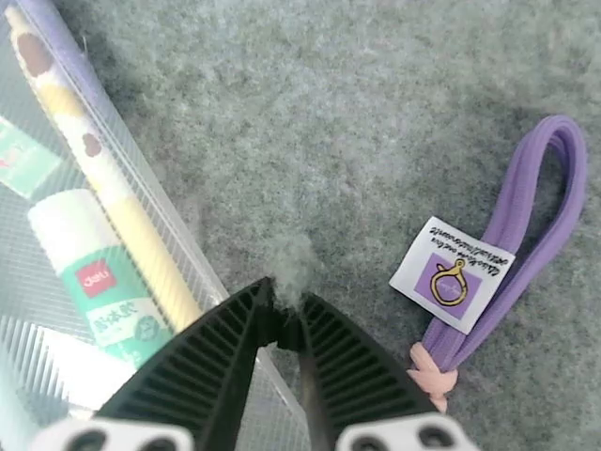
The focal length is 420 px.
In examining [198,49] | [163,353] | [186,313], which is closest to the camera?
[163,353]

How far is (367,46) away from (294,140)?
0.148 ft

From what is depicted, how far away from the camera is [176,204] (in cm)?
14.5

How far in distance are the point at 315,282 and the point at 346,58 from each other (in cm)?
8.2

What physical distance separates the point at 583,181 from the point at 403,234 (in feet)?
0.218

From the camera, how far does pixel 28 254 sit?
0.133m

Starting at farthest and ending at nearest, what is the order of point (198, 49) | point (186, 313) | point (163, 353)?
point (198, 49)
point (186, 313)
point (163, 353)

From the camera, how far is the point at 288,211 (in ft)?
0.481

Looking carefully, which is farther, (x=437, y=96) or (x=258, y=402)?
(x=437, y=96)

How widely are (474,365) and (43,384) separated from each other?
5.35 inches

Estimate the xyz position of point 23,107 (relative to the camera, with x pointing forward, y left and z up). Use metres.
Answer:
(0.136, 0.092, 0.038)

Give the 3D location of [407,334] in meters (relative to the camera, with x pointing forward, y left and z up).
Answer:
(0.142, -0.033, -0.036)

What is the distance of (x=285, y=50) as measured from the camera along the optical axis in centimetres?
15.5

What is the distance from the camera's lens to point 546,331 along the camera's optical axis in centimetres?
14.4

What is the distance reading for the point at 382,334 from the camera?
142mm

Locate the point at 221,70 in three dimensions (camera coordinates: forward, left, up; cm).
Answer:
(15.3, 3.2, 5.6)

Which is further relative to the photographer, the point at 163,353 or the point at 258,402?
the point at 258,402

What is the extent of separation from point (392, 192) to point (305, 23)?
70mm

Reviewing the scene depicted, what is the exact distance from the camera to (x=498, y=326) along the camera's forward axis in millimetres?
144

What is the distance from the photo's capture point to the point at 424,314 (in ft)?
0.471

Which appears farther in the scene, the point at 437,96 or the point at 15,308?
the point at 437,96

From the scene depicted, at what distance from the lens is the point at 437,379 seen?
0.445 feet

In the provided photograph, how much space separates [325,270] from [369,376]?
0.056 m
